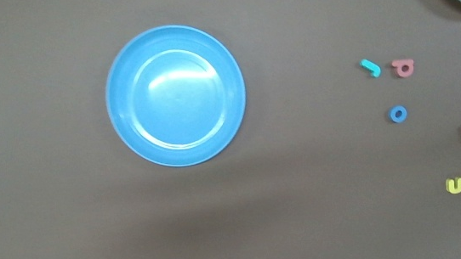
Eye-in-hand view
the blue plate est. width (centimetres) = 19.8
